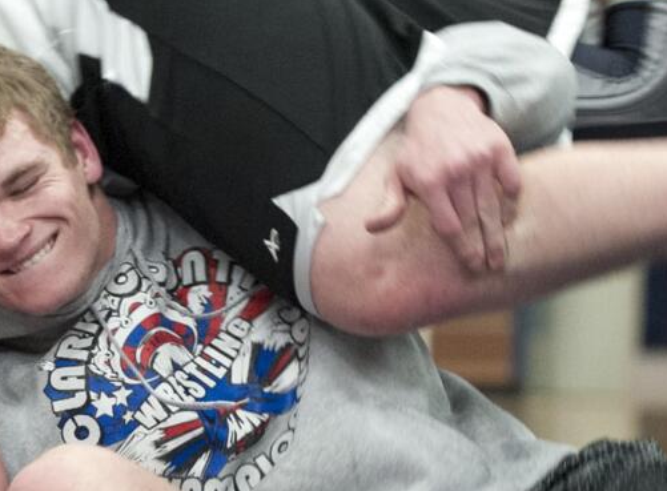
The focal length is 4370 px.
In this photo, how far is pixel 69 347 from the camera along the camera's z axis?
438cm

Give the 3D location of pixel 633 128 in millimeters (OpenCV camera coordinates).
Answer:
(317, -124, 4644)

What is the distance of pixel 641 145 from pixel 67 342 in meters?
0.62

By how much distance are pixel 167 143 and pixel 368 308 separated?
1.08 ft

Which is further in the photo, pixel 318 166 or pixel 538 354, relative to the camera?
pixel 538 354

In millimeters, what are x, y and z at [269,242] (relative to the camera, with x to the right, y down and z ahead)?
(-62, -3, 4247)

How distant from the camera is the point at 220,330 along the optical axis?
14.3ft

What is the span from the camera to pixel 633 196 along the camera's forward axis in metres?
4.13

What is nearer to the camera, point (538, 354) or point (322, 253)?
point (322, 253)

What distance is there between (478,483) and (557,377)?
1390 centimetres

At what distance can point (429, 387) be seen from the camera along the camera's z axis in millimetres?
4450

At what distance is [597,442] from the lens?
426cm

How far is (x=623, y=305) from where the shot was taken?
1795cm

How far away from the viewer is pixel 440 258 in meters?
4.18

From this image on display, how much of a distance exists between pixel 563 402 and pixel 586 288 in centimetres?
149

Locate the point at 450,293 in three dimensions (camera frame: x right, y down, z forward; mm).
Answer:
(112, 46, 4185)

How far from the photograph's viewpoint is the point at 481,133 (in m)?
4.15

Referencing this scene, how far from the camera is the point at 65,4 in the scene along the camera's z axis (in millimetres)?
4653

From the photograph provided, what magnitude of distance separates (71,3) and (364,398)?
0.63 metres

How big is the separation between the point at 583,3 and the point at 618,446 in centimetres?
87
